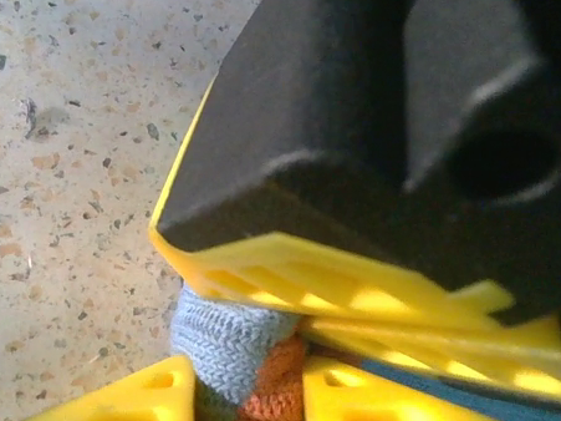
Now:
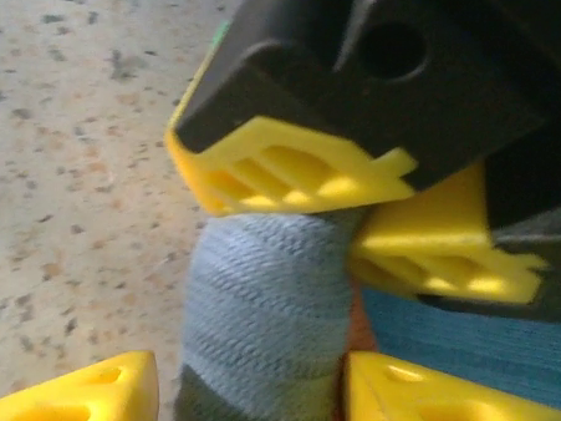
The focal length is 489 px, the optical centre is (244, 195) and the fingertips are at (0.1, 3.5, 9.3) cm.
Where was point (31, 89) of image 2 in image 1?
out of view
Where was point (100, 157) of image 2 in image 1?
[13, 236]
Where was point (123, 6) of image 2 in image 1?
[39, 47]
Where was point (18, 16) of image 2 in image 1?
out of view
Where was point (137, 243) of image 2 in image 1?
[61, 340]
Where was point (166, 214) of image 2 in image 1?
[96, 301]
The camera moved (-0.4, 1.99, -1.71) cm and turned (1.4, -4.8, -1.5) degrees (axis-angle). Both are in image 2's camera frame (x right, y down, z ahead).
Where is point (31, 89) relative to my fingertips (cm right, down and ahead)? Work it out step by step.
In image 1: out of view, so can't triangulate
Estimated depth ≈ 12.5 cm
Right of the camera = (x - centre x) * depth / focal length = (31 - 244) * 12.5 / 489 = -5.4 cm
Down from the camera = (y - centre y) * depth / focal length = (89 - 195) * 12.5 / 489 = -2.7 cm
Offset = (right, down, depth) - fingertips = (-5.4, -2.7, 12.5) - (0.1, 3.5, 9.3) = (-5.5, -6.2, 3.2) cm
Would closing now pinch that exact spot? no
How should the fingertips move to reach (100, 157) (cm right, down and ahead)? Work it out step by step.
In image 1: (13, 236)
Lens distortion: small
Without the rotation = (13, 236) rotated by (-1.4, 4.8, 1.5) degrees = (60, 241)
Shift in y = 241 - 157 = 84 px
Pixels from centre = 241 - 195 = 46 px
Depth = (focal length * move down - pixels from centre * move ahead) / shift = (489 * 1.99 - 46 * (-1.71)) / 84 = (973.11 - (-78.66)) / 84 = 1051.77 / 84 = 12.5 cm
Right of the camera = (x - centre x) * depth / focal length = (100 - 244) * 12.5 / 489 = -3.7 cm
Down from the camera = (y - centre y) * depth / focal length = (157 - 195) * 12.5 / 489 = -1.0 cm
Offset = (right, down, depth) - fingertips = (-3.7, -1.0, 12.5) - (0.1, 3.5, 9.3) = (-3.8, -4.5, 3.2) cm
Would closing now pinch that exact spot? no
